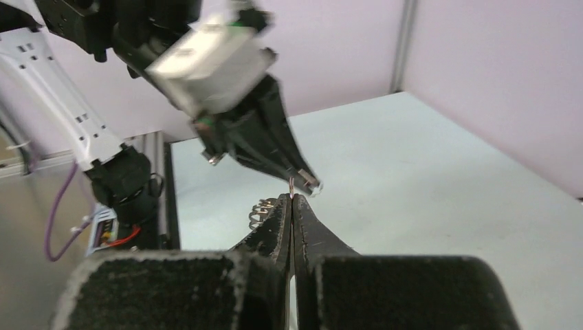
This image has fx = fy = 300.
1. If I'm looking through this camera, how far away is the surface at (122,51)? Use centimeters. Reply in plain English.
From the viewpoint of this photo, the surface at (122,51) is 23.5 cm away.
2. Give me the depth of the surface at (152,122). Use centimeters. Reply in plain English.
From where the picture was taken, the surface at (152,122) is about 77.8 cm away.
3. Estimate the real-world distance between the surface at (531,78) and the surface at (565,283). Use centimeters. Reply in plain English.
Straight-line distance, the surface at (531,78) to the surface at (565,283): 38.1 cm.
